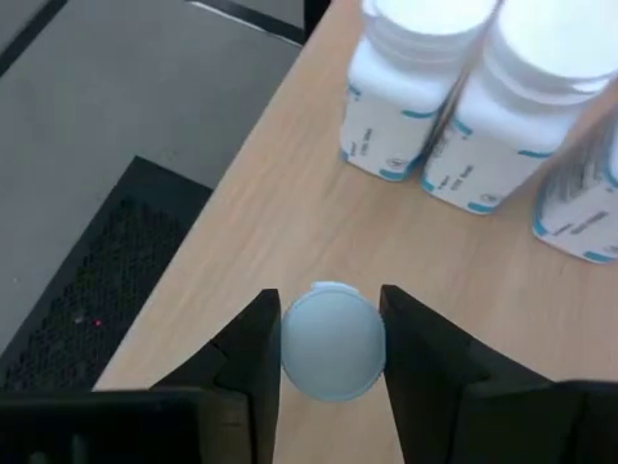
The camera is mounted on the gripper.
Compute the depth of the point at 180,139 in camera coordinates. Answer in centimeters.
Around 94.7 cm.
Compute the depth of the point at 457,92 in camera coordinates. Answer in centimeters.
Around 16.0 cm.
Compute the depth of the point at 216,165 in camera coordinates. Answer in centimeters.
Around 92.0 cm.
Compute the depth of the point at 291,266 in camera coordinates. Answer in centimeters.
Around 18.0 cm.
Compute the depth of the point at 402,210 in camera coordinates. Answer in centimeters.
Around 18.9 cm.
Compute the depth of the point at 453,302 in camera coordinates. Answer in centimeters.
Around 17.5 cm.
